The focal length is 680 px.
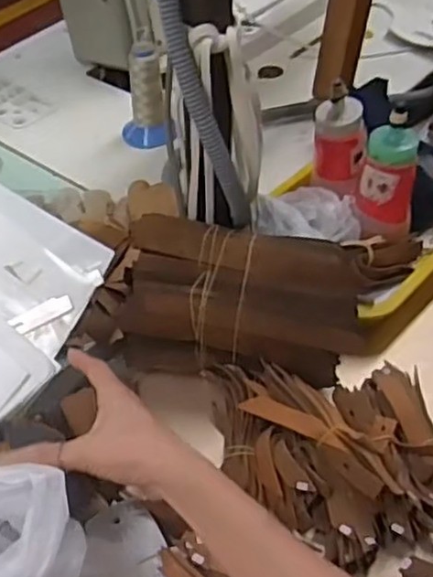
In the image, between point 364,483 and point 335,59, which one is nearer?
point 364,483

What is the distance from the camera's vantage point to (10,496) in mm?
394

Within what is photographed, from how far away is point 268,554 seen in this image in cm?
38.5

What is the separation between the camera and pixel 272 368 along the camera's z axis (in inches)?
22.91

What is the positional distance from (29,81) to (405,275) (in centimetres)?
61.1

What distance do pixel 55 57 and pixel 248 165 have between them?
573 mm

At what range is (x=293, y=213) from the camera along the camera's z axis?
2.243 feet

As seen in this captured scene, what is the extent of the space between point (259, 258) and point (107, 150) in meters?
0.36

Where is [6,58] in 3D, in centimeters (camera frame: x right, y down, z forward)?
(-31.6, -34.1, 103.6)

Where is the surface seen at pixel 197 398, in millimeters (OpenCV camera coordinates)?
(-19, 102, 626)

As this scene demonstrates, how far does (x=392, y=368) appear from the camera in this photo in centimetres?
64.0

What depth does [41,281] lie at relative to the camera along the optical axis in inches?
23.17

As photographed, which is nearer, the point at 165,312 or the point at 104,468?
the point at 104,468

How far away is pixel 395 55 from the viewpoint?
41.03 inches

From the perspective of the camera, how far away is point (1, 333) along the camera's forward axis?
577 mm

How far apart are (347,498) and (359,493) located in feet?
0.04

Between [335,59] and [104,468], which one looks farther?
[335,59]

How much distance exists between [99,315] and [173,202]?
0.14 m

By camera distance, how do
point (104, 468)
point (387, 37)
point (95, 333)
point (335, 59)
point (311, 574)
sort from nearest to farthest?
point (311, 574) < point (104, 468) < point (95, 333) < point (335, 59) < point (387, 37)

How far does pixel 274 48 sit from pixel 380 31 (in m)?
0.15

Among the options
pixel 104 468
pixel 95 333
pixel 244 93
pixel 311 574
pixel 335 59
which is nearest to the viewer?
pixel 311 574

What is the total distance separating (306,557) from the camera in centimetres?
38.4

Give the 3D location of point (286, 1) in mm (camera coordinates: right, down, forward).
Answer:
(99, -430, 1116)
